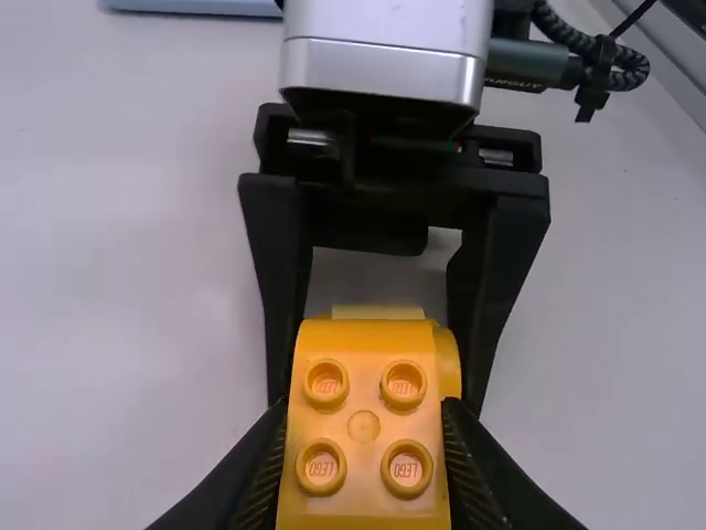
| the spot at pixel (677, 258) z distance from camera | 22.6cm |
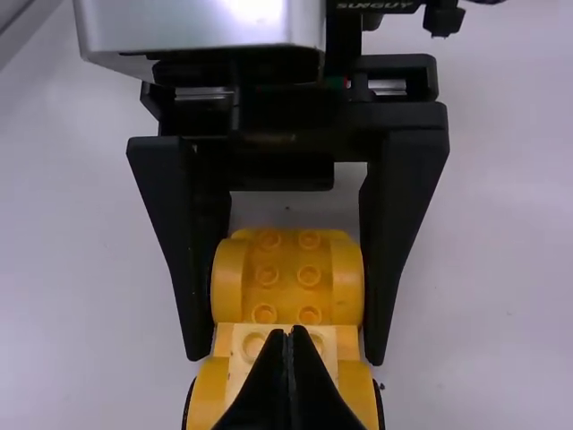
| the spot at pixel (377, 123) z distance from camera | 10.6cm |
